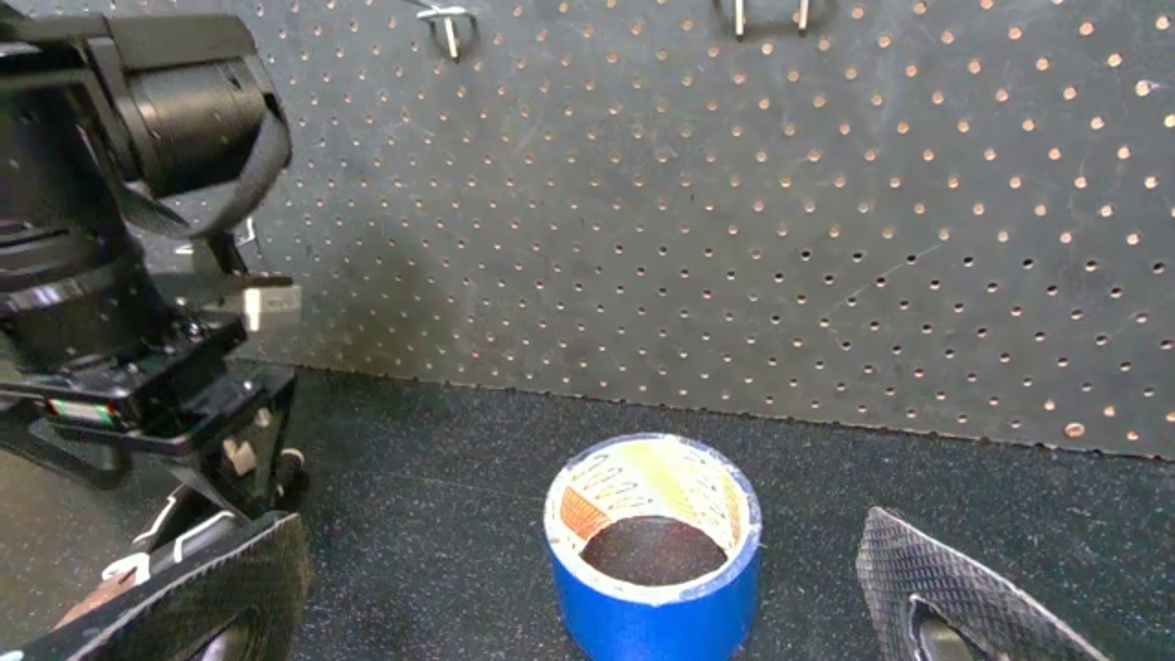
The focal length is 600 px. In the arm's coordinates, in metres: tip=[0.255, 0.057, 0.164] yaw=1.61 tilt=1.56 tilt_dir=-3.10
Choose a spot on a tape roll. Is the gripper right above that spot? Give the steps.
Tape roll: at (652, 540)
Spot straight below the gripper: below the picture
Gap right in the picture ≈ 0.018 m
Gap up in the picture ≈ 0.138 m
Picture right, in the arm's axes = (cos(yaw), sin(yaw)) = (cos(1.61), sin(1.61)) = (-0.039, 0.999)
Picture up, in the arm's axes = (-sin(yaw), cos(yaw)) = (-0.999, -0.039)
Move = gap right · picture right + gap up · picture up = 0.018 · (-0.039, 0.999) + 0.138 · (-0.999, -0.039) = (-0.139, 0.013) m
New position = tip + move = (0.255, 0.057) + (-0.139, 0.013) = (0.116, 0.070) m
Distance to move = √((-0.139)² + 0.013²) = 0.140 m
Lined up (within 0.02 m)? 0.140 ≥ 0.02, so no
